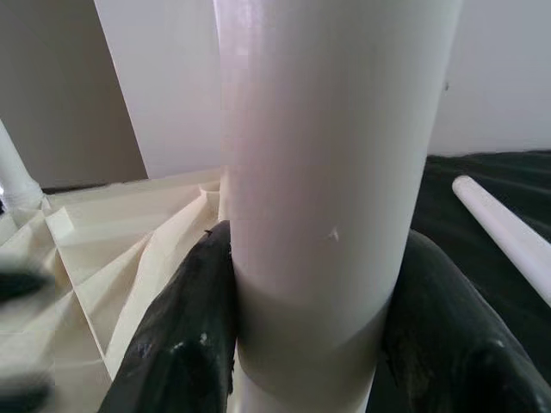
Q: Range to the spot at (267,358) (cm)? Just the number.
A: 7.2
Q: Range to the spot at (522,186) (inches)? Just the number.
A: 18.5
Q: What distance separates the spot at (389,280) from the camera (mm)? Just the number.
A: 64
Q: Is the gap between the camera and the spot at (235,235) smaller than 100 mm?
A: Yep.
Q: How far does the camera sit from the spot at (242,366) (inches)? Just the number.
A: 3.1
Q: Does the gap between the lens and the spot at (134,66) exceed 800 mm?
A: Nope.
